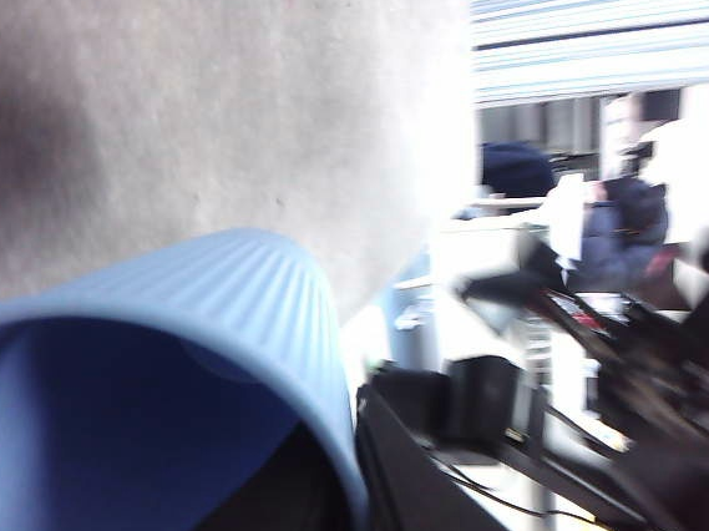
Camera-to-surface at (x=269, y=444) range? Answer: 6.3 in
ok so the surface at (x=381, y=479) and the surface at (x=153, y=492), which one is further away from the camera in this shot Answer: The surface at (x=153, y=492)
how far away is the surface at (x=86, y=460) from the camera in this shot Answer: 5.2 in
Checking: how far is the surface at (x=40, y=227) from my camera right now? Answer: 8.9 in
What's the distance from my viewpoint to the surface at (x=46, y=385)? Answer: 4.9 in
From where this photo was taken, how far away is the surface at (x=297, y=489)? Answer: 3.2 in
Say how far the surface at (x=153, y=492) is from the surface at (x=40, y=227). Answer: 5.4 in
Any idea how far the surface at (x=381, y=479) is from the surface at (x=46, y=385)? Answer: 3.3 in
